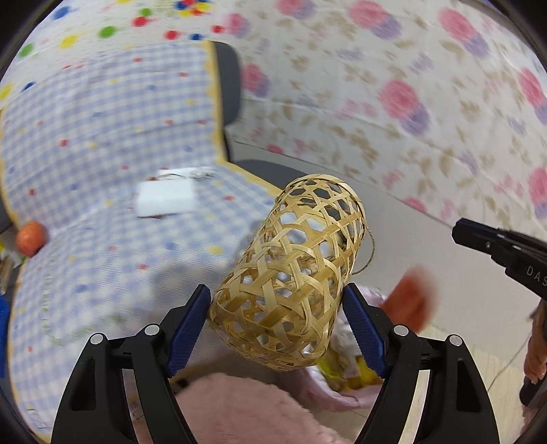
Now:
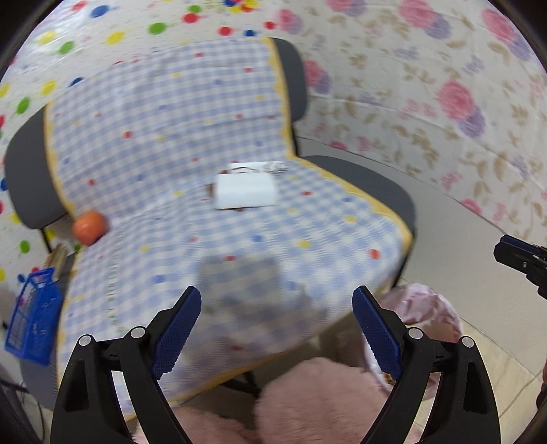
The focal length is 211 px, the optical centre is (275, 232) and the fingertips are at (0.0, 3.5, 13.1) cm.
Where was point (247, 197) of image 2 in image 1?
[166, 205]
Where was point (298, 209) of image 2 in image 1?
[216, 214]
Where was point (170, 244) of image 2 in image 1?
[93, 253]
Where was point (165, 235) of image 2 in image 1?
[92, 245]
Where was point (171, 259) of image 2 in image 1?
[93, 269]
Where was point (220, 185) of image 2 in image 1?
[141, 192]
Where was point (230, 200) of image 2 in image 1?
[149, 208]
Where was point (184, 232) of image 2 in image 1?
[107, 242]
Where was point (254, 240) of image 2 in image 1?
[167, 247]
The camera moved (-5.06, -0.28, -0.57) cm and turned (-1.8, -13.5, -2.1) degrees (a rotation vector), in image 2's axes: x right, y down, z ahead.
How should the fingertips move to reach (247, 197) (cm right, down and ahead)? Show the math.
Match in image 1: (166, 205)
Lens distortion: too large to triangulate
Depth ≈ 33.5 cm
Right of the camera ≈ -4.6 cm
Down from the camera ≈ -5.6 cm
From the fingertips = (right, down, depth) − fingertips = (-4.6, -5.6, 33.5) − (0.0, 3.5, 13.1) = (-4.6, -9.1, 20.4) cm
If I closed now, would that point be between the fingertips? no
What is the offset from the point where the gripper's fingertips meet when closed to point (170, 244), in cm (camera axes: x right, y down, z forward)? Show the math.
Match in image 1: (93, 253)
Lens distortion: too large to triangulate
Depth ≈ 28.2 cm
Right of the camera ≈ -15.4 cm
Down from the camera ≈ 1.7 cm
From the fingertips = (right, down, depth) − fingertips = (-15.4, 1.7, 28.2) − (0.0, 3.5, 13.1) = (-15.4, -1.8, 15.1) cm
If I closed now, would that point be between the fingertips? no
